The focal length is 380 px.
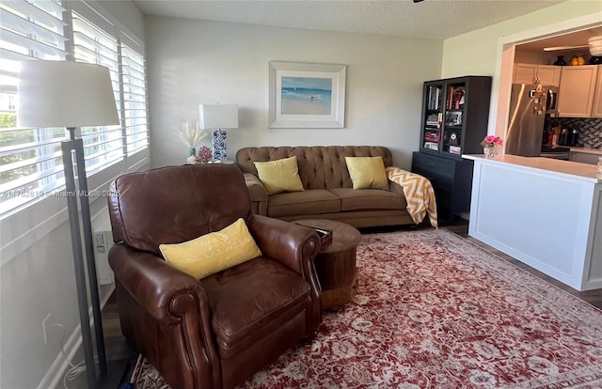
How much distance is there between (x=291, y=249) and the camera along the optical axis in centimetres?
211

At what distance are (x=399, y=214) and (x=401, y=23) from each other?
2.12 meters

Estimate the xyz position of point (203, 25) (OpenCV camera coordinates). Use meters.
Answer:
(-1.09, -1.88, 4.29)

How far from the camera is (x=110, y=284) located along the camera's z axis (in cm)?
269

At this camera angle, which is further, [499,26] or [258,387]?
[499,26]

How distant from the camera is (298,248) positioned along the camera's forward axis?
208 centimetres

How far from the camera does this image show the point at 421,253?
11.9 feet

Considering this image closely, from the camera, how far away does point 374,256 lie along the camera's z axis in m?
3.53

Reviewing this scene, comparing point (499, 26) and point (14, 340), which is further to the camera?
point (499, 26)

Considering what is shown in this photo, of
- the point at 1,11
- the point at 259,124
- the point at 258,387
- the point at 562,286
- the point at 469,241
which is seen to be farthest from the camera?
the point at 259,124

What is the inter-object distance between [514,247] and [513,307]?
1.07 meters

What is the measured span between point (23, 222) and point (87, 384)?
2.92 feet

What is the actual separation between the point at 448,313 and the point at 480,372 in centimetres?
60

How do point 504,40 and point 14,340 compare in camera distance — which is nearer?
point 14,340

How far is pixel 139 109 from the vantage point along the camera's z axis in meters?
3.74

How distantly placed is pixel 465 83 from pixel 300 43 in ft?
6.50

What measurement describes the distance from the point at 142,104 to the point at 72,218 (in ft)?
8.75

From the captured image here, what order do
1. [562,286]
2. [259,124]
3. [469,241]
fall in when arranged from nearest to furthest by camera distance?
1. [562,286]
2. [469,241]
3. [259,124]

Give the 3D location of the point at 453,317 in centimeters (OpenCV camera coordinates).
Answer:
(99, 80, 250)

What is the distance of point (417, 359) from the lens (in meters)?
2.06

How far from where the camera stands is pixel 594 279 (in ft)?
9.43

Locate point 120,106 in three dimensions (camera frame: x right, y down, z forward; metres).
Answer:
(-1.44, -0.70, 3.06)

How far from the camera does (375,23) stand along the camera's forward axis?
4.25m
